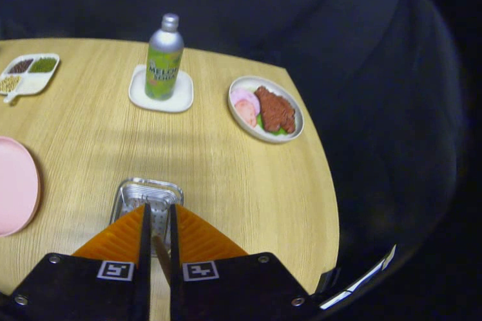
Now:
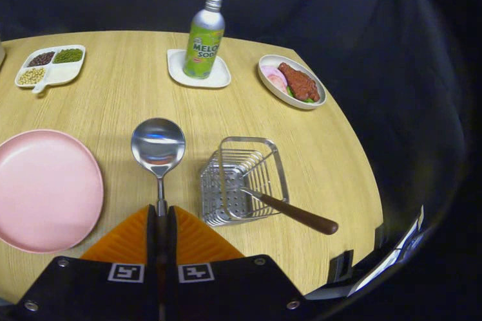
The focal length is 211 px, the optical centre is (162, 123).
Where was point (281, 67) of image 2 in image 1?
[258, 91]
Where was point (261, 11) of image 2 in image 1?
[254, 26]
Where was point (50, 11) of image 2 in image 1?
[42, 14]
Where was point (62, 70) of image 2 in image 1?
[33, 80]
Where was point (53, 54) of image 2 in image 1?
[31, 62]
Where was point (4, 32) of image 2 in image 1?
[4, 30]
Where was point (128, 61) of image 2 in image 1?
[97, 74]
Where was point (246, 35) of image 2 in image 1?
[235, 50]
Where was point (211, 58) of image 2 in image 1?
[168, 80]
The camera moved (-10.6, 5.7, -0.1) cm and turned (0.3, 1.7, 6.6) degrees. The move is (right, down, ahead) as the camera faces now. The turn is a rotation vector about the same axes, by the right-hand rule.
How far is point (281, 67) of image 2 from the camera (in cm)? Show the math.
Match in image 1: (258, 91)
Lens distortion: too large to triangulate
Estimated depth ≈ 45.9 cm
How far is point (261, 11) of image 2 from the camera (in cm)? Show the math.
Match in image 1: (254, 26)
Lens distortion: too large to triangulate
Estimated depth ≈ 55.2 cm
